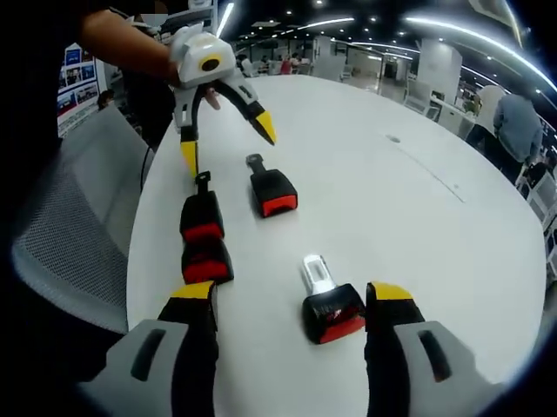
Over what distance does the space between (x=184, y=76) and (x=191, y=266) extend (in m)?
0.21

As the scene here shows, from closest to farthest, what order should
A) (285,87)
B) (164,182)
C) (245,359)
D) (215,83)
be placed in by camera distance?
(245,359)
(215,83)
(164,182)
(285,87)

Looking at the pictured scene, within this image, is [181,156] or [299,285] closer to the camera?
[299,285]

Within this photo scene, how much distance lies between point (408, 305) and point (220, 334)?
15.8 cm

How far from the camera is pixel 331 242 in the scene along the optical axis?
212 mm

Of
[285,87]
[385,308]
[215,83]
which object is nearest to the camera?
[385,308]

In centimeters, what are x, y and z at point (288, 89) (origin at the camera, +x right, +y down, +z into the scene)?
(2.7, -67.9, 91.3)

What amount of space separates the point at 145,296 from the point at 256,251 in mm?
152

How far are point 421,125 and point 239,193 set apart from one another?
866mm

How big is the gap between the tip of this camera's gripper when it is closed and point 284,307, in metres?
0.05

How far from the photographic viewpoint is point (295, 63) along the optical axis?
12.448 ft

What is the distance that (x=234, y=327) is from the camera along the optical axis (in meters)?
0.14

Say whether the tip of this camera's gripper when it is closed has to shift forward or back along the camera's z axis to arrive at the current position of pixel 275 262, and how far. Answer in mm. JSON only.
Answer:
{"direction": "forward", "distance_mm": 70}

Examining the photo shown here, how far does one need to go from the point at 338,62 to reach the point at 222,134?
5.334 feet

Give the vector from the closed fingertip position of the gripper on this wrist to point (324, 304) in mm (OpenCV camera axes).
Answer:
(29, 19, 7)

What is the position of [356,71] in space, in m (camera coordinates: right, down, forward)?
(2.200, -4.086, 4.168)

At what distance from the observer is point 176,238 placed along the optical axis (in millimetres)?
215

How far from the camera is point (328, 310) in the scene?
0.13 metres

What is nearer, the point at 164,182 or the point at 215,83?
the point at 215,83

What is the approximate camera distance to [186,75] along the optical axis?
0.15 metres

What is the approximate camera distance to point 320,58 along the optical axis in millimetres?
1487

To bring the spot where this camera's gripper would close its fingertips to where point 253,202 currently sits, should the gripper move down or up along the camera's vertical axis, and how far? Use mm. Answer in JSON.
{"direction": "up", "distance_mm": 66}

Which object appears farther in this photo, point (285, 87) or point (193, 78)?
point (285, 87)

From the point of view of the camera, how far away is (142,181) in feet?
1.03

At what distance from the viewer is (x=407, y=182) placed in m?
0.30

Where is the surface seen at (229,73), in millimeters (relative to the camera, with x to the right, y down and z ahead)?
(-69, -168, 181)

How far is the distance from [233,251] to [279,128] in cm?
37.3
